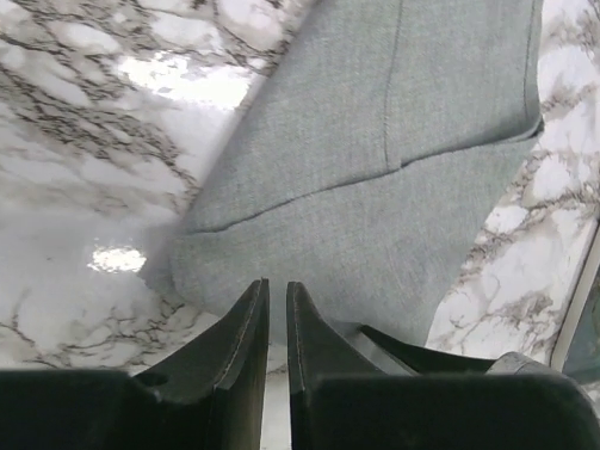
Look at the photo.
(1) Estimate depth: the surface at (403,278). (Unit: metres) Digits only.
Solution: 0.339
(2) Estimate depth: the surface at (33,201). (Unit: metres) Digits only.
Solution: 0.193
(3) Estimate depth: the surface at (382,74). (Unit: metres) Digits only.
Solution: 0.278
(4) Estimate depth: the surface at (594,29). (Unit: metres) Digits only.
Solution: 0.408
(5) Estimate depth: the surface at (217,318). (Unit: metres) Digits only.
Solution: 0.261
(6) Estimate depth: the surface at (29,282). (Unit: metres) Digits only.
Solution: 0.200
